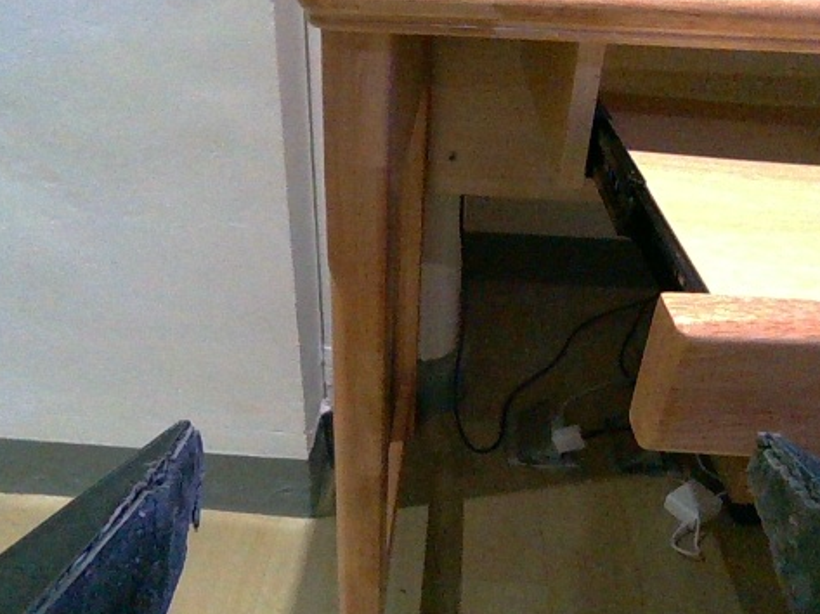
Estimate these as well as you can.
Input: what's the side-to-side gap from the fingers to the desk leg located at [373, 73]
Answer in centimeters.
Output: I'd say 2.9 centimeters left.
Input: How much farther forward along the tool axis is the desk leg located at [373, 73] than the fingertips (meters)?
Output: 0.296 meters along the approach axis.
